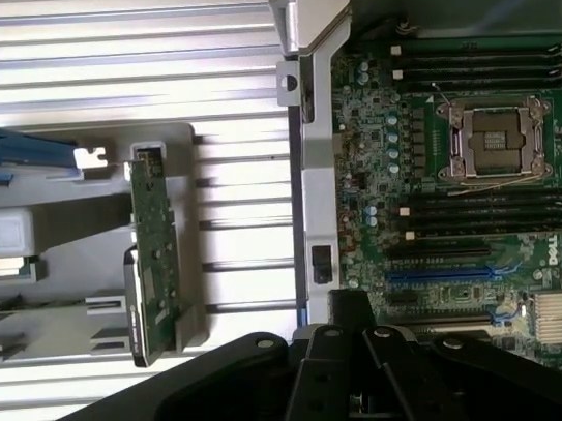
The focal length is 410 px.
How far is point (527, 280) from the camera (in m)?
0.363
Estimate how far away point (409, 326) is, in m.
0.360
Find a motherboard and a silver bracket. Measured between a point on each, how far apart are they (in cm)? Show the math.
Motherboard: at (492, 156), depth ≈ 35.6 cm
Silver bracket: at (288, 68), depth ≈ 22.2 cm
Difference in the image plane ≈ 17.3 cm
Depth difference = 35.6 - 22.2 = 13.4 cm
Distance = √(difference in the image plane² + depth difference²) = √(17.3² + 13.4²) = 21.9 cm
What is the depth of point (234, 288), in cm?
37.9
